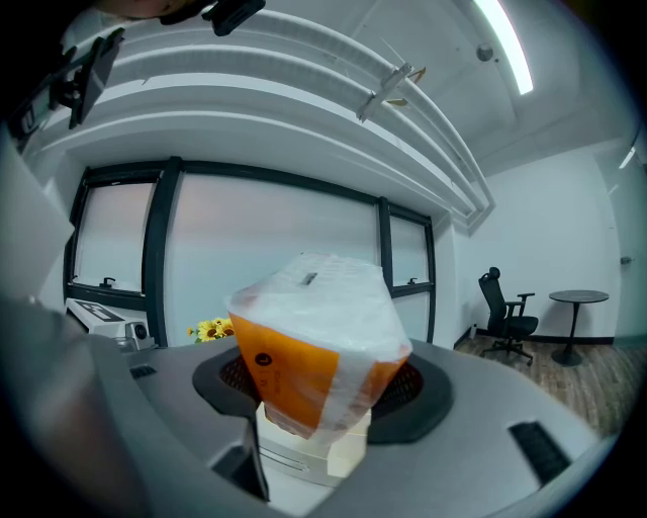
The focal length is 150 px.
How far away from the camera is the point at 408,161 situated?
3.683ft

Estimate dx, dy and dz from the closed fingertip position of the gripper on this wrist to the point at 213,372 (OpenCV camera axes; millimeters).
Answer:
(-41, -2, -57)

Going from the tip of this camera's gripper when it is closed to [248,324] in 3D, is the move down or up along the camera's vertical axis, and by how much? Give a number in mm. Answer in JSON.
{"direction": "up", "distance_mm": 25}

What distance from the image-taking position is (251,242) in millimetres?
925

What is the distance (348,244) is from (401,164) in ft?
2.958

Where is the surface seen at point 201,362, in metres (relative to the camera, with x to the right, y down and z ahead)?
(-0.057, 0.050, 0.052)

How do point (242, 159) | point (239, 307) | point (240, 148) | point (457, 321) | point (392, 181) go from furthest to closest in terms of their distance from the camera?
point (457, 321)
point (392, 181)
point (242, 159)
point (240, 148)
point (239, 307)

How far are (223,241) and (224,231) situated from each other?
66 mm

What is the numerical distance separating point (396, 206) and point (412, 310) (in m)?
1.168

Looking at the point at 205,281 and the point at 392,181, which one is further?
the point at 392,181

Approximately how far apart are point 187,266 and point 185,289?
0.141 metres

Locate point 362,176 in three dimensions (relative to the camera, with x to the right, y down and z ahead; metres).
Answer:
(0.299, -0.620, 1.075)

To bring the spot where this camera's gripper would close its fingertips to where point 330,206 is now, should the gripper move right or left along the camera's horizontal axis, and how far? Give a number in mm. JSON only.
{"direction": "right", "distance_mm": 61}

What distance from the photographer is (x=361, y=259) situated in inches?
50.70

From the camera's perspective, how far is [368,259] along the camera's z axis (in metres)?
1.325

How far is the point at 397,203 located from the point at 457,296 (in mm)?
1304

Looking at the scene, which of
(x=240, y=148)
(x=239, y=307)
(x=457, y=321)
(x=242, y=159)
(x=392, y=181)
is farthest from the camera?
(x=457, y=321)

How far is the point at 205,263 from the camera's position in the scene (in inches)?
31.11

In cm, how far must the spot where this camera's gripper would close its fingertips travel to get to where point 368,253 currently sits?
129.5

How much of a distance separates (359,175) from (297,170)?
462mm

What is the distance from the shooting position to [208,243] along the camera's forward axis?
80.8 cm

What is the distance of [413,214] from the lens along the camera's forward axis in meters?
1.610

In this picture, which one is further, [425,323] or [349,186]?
[425,323]

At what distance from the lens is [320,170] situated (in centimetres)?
102.3

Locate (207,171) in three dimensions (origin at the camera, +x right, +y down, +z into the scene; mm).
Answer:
(-783, -581, 807)

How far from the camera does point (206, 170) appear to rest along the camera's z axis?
2.623 feet

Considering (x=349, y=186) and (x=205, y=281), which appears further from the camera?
(x=349, y=186)
